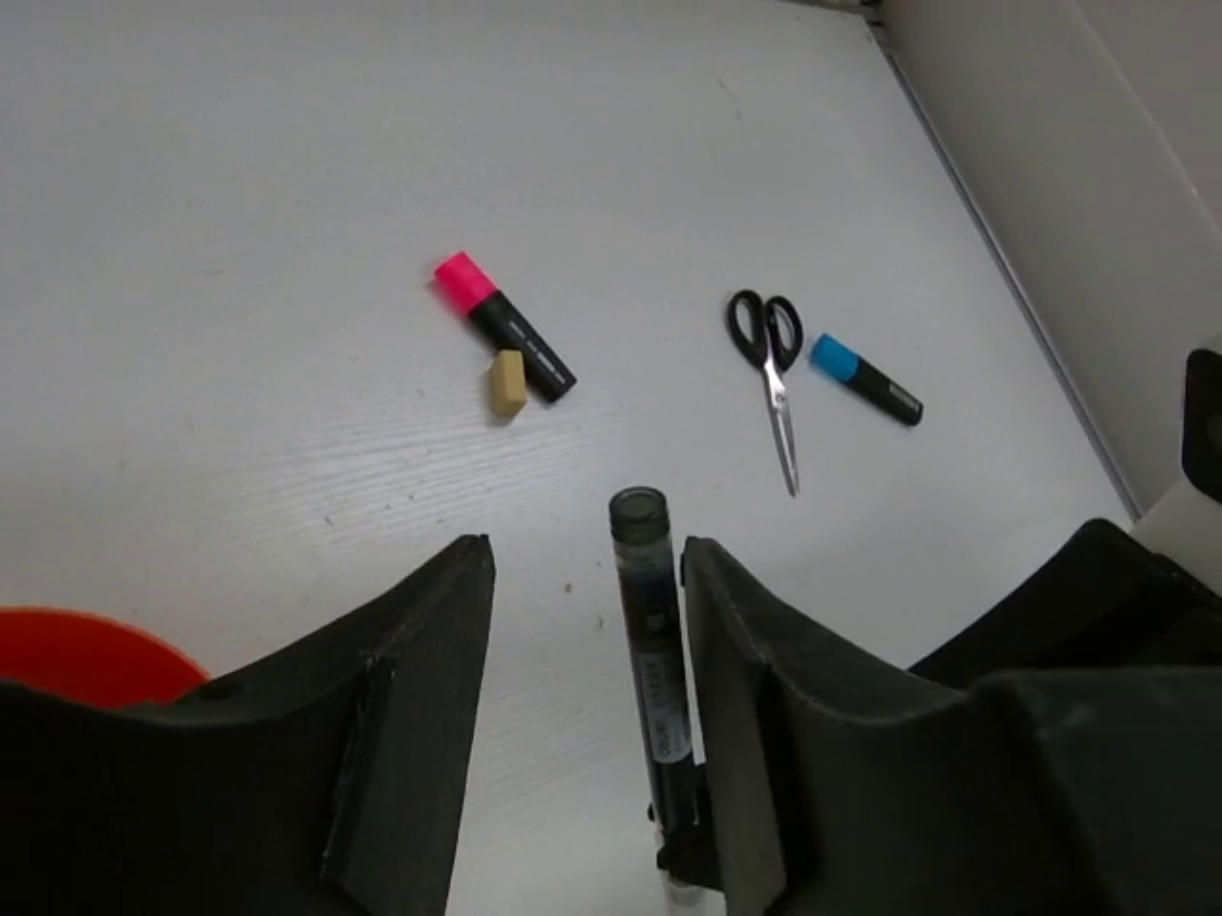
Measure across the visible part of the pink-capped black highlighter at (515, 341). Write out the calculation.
Physical span ≈ 10.5 cm
Endpoints: (443, 262), (564, 395)
Span in the image = √((564 − 443)² + (395 − 262)²) = 180 px
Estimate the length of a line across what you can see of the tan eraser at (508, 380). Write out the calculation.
Physical span ≈ 3.8 cm
Endpoints: (508, 350), (508, 416)
Span in the image = 416 − 350 = 66 px
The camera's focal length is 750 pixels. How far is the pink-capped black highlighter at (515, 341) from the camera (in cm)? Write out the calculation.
Distance = focal length × physical span ÷ span in the image = 750 × 10.5 ÷ 180 = 43.8 cm
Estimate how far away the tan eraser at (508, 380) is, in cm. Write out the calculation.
Distance = focal length × physical span ÷ span in the image = 750 × 3.8 ÷ 66 = 43.2 cm
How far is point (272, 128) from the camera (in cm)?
43.4
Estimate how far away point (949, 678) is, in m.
0.171
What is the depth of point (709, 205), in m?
0.581
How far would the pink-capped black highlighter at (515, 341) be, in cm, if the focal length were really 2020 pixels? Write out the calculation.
Distance = focal length × physical span ÷ span in the image = 2020 × 10.5 ÷ 180 = 117.8 cm
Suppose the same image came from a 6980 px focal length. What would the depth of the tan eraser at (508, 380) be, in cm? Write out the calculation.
Distance = focal length × physical span ÷ span in the image = 6980 × 3.8 ÷ 66 = 401.9 cm
